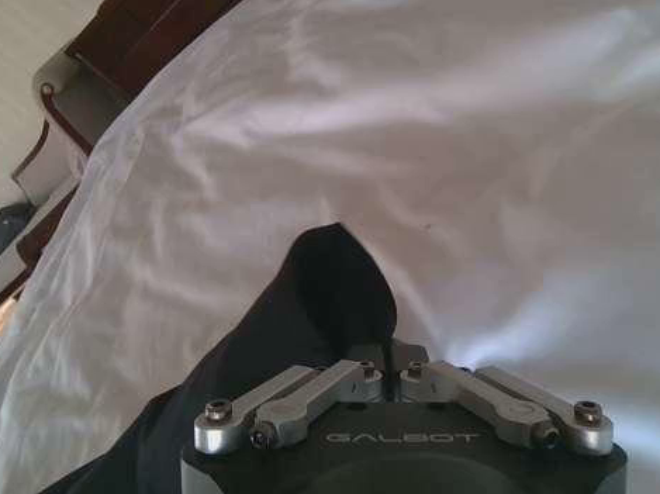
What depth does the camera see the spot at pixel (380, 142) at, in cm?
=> 44.2cm.
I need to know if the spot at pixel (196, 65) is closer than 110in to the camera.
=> Yes.
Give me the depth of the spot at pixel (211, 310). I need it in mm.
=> 486mm.
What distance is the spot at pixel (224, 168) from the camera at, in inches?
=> 25.8in.
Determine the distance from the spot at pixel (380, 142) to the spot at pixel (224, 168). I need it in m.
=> 0.269m.
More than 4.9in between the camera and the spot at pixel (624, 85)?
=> Yes.
